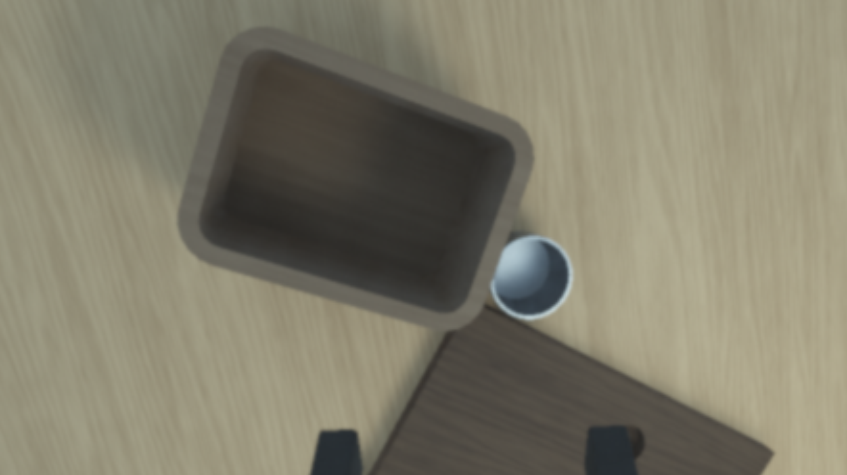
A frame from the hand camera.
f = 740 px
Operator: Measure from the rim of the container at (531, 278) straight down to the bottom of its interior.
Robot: 0.03 m
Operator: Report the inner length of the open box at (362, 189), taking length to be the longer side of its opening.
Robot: 0.11 m
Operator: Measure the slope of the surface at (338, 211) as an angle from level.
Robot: 0 deg
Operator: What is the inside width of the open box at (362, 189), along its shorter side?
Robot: 0.08 m
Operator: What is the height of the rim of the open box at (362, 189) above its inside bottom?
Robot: 0.07 m
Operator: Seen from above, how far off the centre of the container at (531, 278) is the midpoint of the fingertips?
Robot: 0.07 m
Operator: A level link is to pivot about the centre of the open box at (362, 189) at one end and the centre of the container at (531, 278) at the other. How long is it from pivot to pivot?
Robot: 0.10 m
